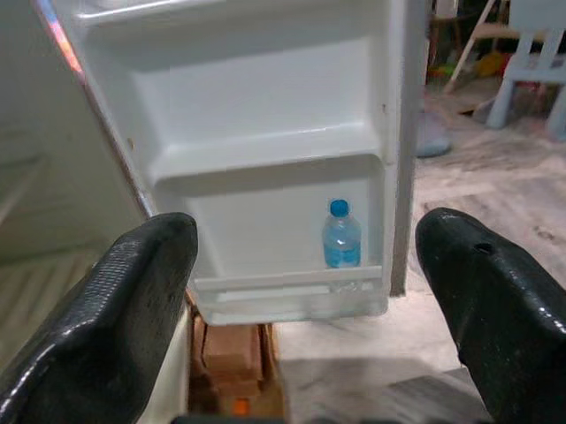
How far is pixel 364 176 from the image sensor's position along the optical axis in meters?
0.52

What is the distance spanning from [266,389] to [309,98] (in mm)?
712

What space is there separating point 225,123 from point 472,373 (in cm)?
45.9

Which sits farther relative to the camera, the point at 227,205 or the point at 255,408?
the point at 255,408

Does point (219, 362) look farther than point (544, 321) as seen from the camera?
Yes

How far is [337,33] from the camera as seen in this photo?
419 mm

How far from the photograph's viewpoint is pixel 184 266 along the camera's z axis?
0.09 metres

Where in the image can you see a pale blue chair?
(539, 53)

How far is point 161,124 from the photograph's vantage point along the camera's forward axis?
49.7cm

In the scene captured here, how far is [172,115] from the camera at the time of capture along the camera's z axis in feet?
1.61

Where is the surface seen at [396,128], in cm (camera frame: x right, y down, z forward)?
(13.4, -9.9, 43.2)

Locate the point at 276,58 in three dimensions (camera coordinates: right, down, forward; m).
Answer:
(-0.011, -0.185, 0.437)

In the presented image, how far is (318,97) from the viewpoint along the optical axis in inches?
18.41

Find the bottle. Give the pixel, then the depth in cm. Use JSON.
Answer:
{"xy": [340, 235], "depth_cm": 55.7}

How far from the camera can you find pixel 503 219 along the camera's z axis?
4.091ft

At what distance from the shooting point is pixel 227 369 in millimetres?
825

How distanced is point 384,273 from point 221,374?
0.48m

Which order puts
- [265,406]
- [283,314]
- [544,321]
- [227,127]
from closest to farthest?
[544,321] < [227,127] < [283,314] < [265,406]

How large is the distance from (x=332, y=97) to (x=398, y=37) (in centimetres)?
11.4
